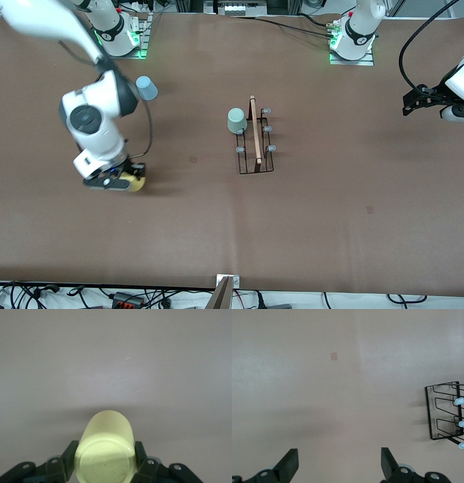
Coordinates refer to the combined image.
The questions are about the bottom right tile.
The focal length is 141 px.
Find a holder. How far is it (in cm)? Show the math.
Pixel: (446, 418)
Edge pixels: (444, 383), (444, 438)
Apparent size = 438 - 383 = 55 px
True size ≈ 22.9 cm
Depth = focal length × true size / apparent size = 141 × 22.9 / 55 = 58.7 cm
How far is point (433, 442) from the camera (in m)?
0.588
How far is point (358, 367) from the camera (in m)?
0.552
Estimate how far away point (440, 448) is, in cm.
59.1
